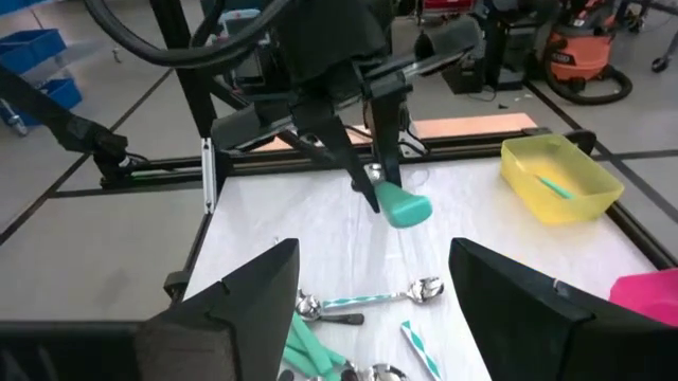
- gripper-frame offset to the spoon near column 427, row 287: 11cm right, 24cm down, 32cm forward
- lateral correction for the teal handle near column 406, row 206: 2cm right
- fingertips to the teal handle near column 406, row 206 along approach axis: 5cm
